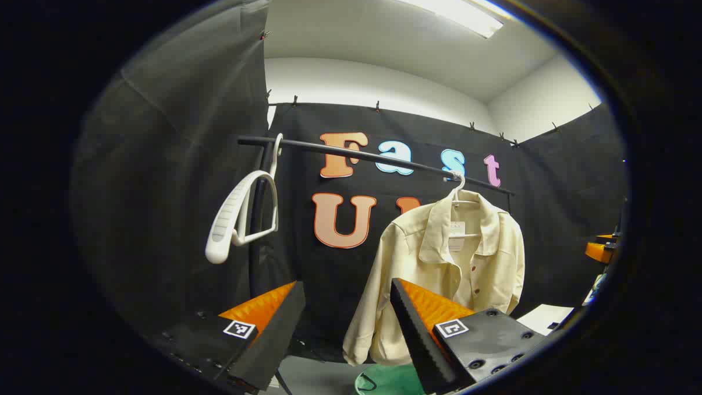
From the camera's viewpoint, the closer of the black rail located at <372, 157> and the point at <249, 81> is the black rail located at <372, 157>.
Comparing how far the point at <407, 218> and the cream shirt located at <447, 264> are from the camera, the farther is the point at <407, 218>.
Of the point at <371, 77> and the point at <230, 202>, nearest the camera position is the point at <230, 202>.
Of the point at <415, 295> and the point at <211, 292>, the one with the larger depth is the point at <211, 292>.
